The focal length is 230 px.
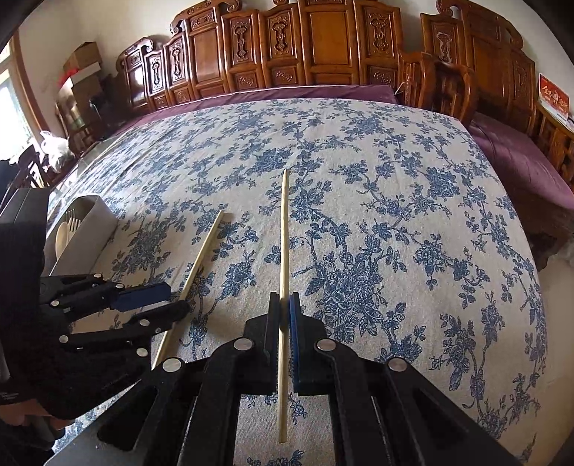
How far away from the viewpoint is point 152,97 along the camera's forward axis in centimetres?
123.1

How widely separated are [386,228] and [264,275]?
12.1cm

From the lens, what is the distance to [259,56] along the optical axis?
921 millimetres

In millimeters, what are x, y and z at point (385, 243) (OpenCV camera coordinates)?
(89, 9, 192)

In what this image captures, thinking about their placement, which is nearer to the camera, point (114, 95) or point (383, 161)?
point (383, 161)

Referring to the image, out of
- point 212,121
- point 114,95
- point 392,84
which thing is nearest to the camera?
point 212,121

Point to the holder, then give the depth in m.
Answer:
(89, 231), 0.221 m

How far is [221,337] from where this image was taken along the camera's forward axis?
158mm

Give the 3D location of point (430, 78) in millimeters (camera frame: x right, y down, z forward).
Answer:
(346, -379, 375)

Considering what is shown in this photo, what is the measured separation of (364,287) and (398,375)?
4.46 inches

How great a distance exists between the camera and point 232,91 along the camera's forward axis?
3.588ft

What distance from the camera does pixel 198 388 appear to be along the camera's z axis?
6.2cm

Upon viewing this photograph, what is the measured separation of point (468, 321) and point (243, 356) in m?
0.176

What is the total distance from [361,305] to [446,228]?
12.6cm

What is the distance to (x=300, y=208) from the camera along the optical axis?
234 millimetres

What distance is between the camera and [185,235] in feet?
0.769

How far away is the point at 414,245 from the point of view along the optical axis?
18.5 centimetres

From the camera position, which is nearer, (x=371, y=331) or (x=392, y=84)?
(x=371, y=331)
